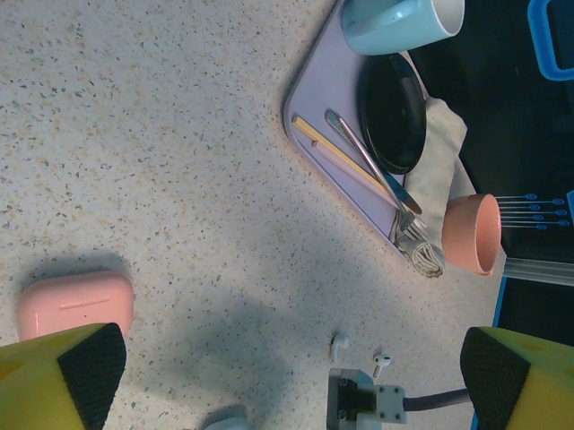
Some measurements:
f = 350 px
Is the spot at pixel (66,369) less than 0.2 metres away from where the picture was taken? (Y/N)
Y
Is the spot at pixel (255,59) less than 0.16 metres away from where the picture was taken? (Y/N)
N
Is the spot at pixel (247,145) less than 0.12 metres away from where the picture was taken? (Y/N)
N
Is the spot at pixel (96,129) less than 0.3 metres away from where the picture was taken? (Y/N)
Y
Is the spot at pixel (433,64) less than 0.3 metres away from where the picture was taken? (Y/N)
N
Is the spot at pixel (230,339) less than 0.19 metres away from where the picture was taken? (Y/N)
N
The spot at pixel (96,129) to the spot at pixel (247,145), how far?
0.120 metres
